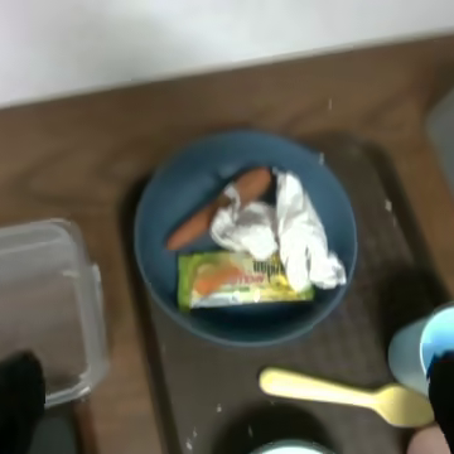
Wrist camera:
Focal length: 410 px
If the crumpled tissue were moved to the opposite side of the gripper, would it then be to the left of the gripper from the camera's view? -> yes
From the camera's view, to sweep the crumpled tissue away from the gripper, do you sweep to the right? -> yes
